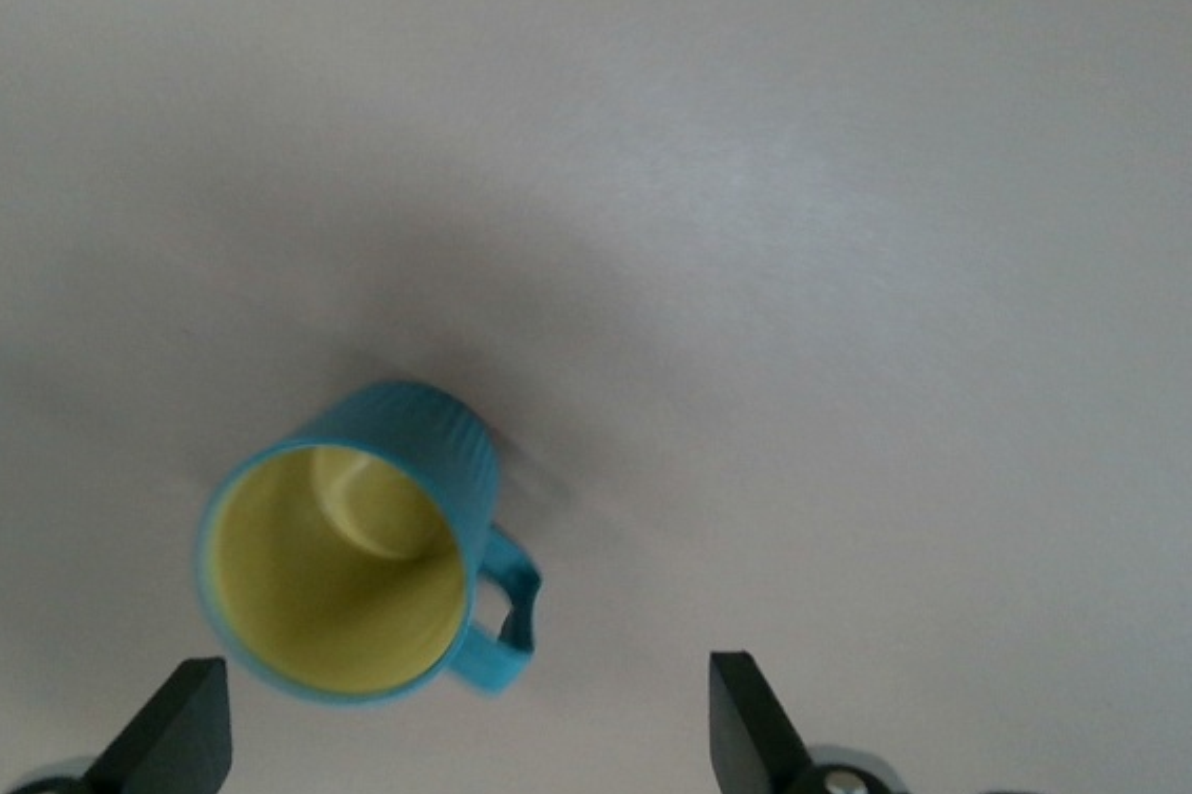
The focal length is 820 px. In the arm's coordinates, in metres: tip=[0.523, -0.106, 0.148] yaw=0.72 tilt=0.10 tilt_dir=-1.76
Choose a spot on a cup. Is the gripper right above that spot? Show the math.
Cup: pixel (352, 542)
Where the gripper would land: (523, 456)
Offset right in the image ≈ -0.068 m
Offset up in the image ≈ -0.035 m
Image right, in the arm's axes = (cos(yaw), sin(yaw)) = (cos(0.72), sin(0.72)) = (0.752, 0.659)
Image up, in the arm's axes = (-sin(yaw), cos(yaw)) = (-0.659, 0.752)
Move = offset right * image right + offset up * image up = -0.068 * (0.752, 0.659) + (-0.035) * (-0.659, 0.752) = (-0.028, -0.071) m
New position = tip + move = (0.523, -0.106) + (-0.028, -0.071) = (0.495, -0.177) m
Length of the move = sqrt((-0.028)^2 + (-0.071)^2) = 0.076 m
Lined up (within 0.02 m)? 0.076 >= 0.02, so no
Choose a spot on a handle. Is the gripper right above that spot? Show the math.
Handle: pixel (487, 662)
Where the gripper would land: (523, 456)
Offset right in the image ≈ -0.011 m
Offset up in the image ≈ -0.062 m
Image right, in the arm's axes = (cos(yaw), sin(yaw)) = (cos(0.72), sin(0.72)) = (0.752, 0.659)
Image up, in the arm's axes = (-sin(yaw), cos(yaw)) = (-0.659, 0.752)
Move = offset right * image right + offset up * image up = -0.011 * (0.752, 0.659) + (-0.062) * (-0.659, 0.752) = (0.033, -0.054) m
New position = tip + move = (0.523, -0.106) + (0.033, -0.054) = (0.556, -0.160) m
Length of the move = sqrt(0.033^2 + (-0.054)^2) = 0.063 m
Lined up (within 0.02 m)? 0.063 >= 0.02, so no
